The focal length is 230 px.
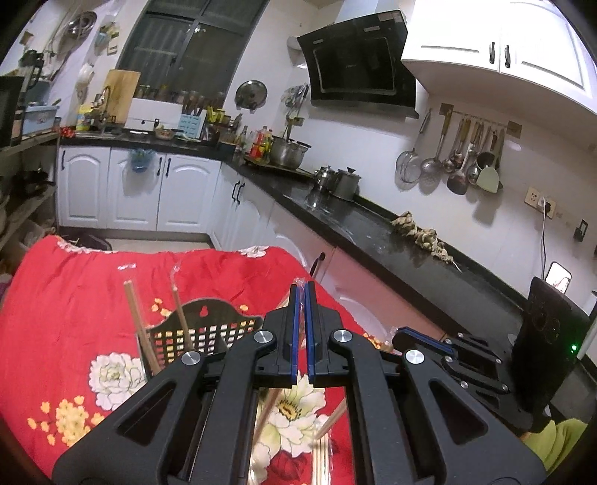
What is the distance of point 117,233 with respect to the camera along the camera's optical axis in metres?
1.310

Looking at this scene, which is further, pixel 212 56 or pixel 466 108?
pixel 212 56

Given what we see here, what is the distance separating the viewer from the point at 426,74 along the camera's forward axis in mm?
699

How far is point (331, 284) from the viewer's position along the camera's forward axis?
67.3cm

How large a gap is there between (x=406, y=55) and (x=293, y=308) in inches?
42.91

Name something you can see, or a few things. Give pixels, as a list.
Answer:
- wrapped chopstick (266, 410)
- black counter (373, 231)
- black mesh utensil basket (208, 334)
- red flowered tablecloth (74, 299)

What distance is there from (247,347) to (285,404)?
314mm

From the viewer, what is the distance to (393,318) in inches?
19.54

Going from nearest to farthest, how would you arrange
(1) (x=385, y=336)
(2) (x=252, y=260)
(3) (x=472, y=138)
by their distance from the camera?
(1) (x=385, y=336)
(2) (x=252, y=260)
(3) (x=472, y=138)

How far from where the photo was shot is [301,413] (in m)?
0.280

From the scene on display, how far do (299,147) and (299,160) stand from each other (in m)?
0.095

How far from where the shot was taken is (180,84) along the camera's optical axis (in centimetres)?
152.7

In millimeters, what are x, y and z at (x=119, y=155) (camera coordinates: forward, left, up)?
(1074, 1149, 527)

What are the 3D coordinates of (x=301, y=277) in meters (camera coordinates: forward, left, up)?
(0.643, -0.009, -0.111)

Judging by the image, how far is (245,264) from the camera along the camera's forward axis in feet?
1.978

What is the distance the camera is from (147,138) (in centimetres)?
129.9

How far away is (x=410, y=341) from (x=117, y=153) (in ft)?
5.456

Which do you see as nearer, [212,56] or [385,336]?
[385,336]
